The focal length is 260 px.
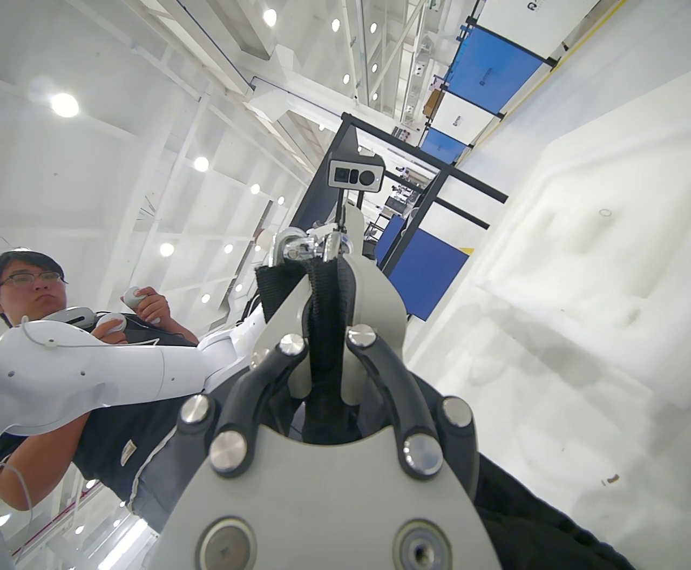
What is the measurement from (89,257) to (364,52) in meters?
5.385

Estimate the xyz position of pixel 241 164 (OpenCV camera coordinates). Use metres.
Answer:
(-1.883, -1.894, 4.566)

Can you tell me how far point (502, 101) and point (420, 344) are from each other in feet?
12.414

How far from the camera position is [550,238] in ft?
0.975

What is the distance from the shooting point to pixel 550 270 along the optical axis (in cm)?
27.0

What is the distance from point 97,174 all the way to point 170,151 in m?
0.919

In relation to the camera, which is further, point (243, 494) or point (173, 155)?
point (173, 155)

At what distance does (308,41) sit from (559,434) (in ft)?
18.471

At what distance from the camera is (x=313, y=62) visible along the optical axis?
4.347m

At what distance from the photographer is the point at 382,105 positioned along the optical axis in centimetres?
573.7

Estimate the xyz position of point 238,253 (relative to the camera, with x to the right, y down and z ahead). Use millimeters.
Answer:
(-2369, -360, 5640)

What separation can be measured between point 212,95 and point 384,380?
4.685 meters

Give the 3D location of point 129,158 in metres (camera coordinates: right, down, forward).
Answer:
(-2.615, -1.333, 2.945)

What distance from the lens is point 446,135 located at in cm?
405.7

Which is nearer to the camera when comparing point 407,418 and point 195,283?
point 407,418

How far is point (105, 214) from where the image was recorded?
295.9cm

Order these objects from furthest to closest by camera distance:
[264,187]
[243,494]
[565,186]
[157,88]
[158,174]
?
[264,187]
[158,174]
[157,88]
[565,186]
[243,494]

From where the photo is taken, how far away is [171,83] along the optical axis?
2.997 metres

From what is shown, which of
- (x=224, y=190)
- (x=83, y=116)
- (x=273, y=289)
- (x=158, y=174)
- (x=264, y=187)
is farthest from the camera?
(x=264, y=187)

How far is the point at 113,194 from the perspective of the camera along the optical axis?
294.8 centimetres

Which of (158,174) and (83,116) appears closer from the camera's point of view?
(83,116)

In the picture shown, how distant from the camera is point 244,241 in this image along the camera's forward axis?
5570mm

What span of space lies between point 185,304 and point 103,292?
5.183 feet
